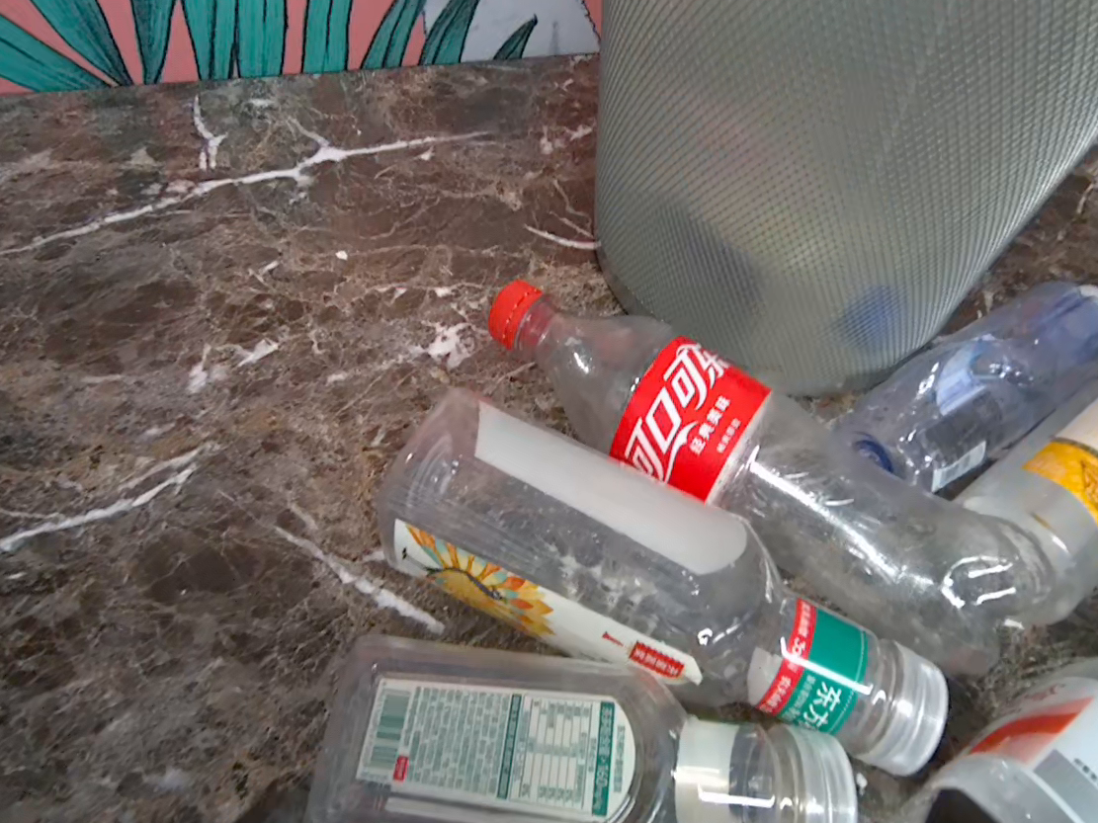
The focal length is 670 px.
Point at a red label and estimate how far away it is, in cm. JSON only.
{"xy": [694, 407], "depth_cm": 26.3}
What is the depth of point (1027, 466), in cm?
27.8
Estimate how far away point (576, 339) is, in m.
0.293
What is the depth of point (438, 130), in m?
0.436
